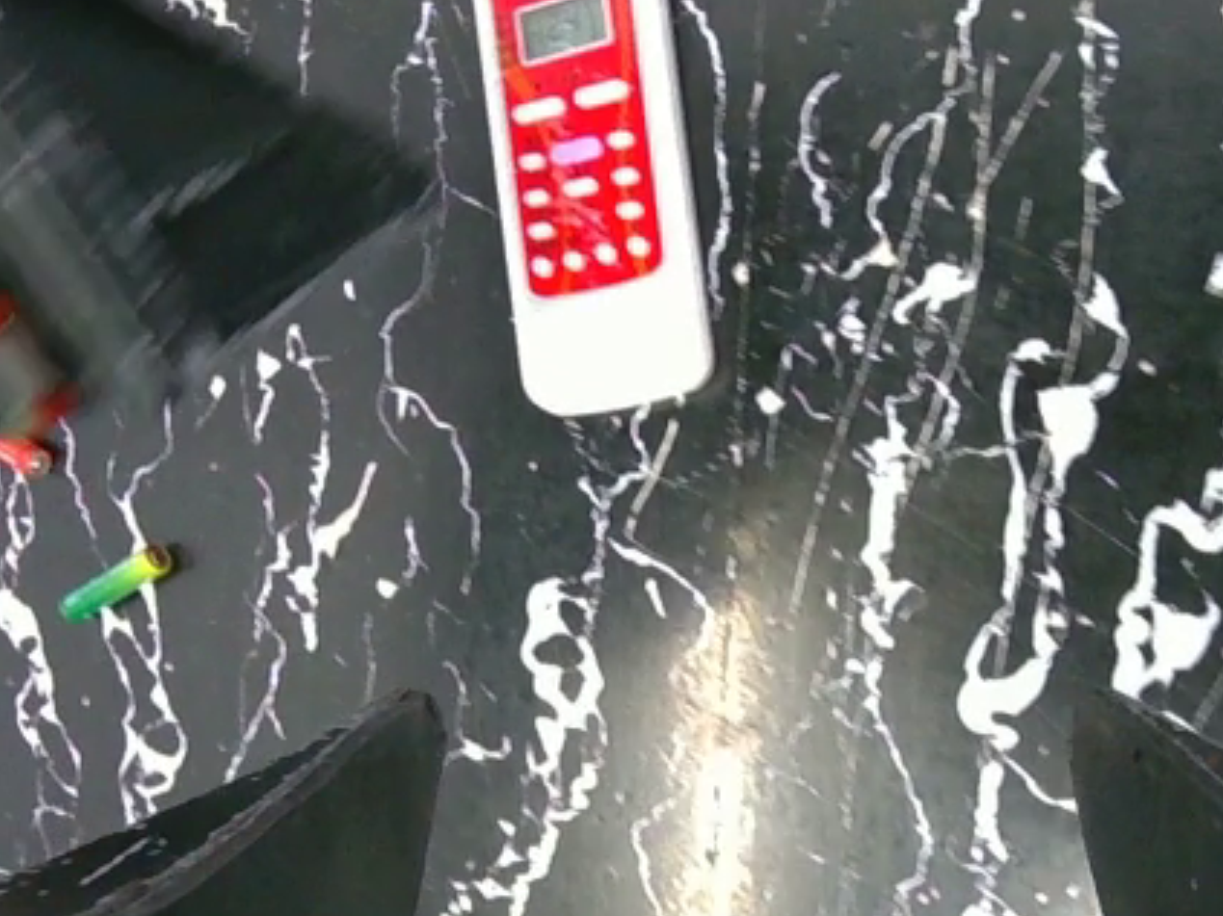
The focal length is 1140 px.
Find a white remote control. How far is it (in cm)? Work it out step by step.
Position in the image: (576, 47)
Opposite edges: (497, 171), (687, 147)
Size in pixels = √((687 − 497)² + (171 − 147)²) = 192 px
True size ≈ 5.5 cm
Distance from the camera = focal length × true size / size in pixels = 1140 × 5.5 / 192 = 32.7 cm
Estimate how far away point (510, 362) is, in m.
0.336
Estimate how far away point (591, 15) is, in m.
0.305
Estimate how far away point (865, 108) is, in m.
0.301
